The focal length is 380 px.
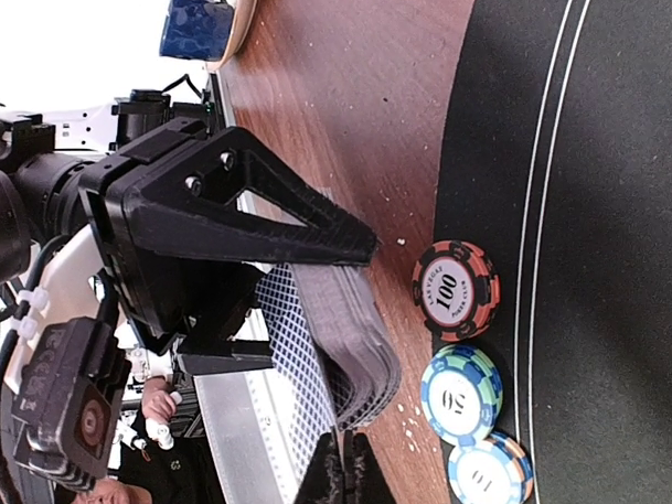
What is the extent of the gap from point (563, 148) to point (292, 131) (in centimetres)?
21.9

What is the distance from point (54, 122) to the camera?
1.122 feet

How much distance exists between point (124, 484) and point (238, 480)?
63.3cm

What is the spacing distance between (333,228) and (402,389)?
0.107 metres

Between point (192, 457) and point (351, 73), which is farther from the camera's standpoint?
point (192, 457)

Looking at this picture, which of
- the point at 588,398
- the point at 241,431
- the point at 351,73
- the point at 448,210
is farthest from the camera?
the point at 241,431

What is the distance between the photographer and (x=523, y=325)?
12.3cm

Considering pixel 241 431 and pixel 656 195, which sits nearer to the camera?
pixel 656 195

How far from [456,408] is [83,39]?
2.373 ft

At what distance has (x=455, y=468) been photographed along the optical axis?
14.1cm

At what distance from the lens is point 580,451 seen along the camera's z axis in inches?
3.87

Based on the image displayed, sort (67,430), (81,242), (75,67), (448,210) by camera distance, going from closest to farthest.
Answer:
1. (67,430)
2. (81,242)
3. (448,210)
4. (75,67)

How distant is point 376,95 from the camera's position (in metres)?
0.194

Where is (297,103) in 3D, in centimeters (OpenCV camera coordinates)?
(-3.0, -11.7, 27.8)

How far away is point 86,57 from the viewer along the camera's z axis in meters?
0.494

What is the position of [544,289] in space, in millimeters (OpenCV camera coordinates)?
(72, 13, 115)

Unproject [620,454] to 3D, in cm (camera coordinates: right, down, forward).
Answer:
(9.3, 6.7, 8.5)

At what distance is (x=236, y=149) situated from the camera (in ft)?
0.448

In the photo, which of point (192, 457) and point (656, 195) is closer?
point (656, 195)

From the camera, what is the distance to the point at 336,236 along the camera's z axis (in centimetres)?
12.0

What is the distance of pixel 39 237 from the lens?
0.154 metres

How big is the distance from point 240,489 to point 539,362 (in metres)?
0.561

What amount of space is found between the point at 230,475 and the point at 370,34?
654mm
